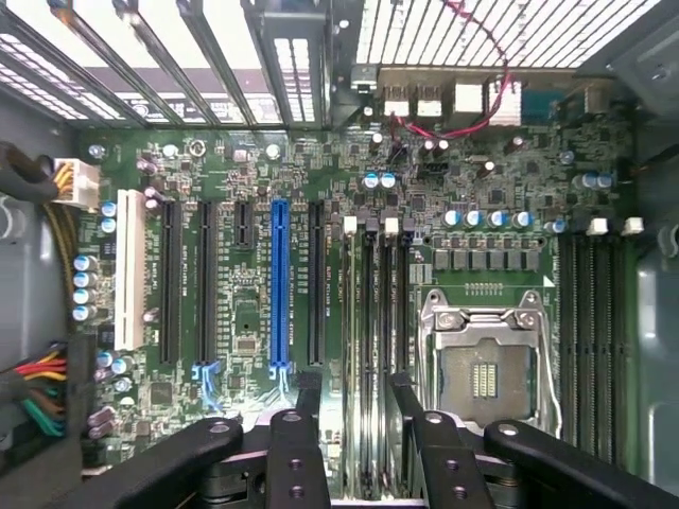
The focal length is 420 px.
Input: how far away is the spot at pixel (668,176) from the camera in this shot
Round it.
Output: About 9 inches.
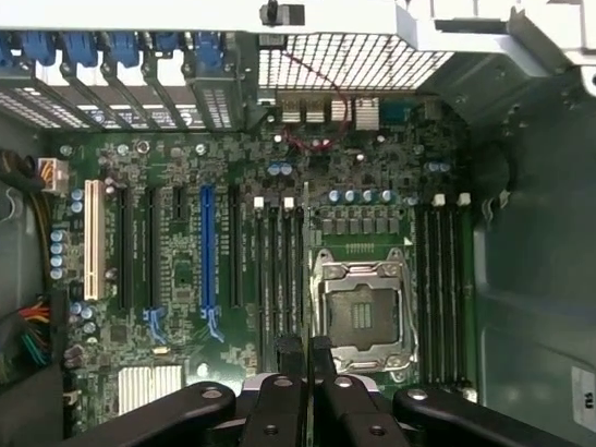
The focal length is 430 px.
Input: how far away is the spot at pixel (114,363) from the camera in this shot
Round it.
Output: About 12 inches.
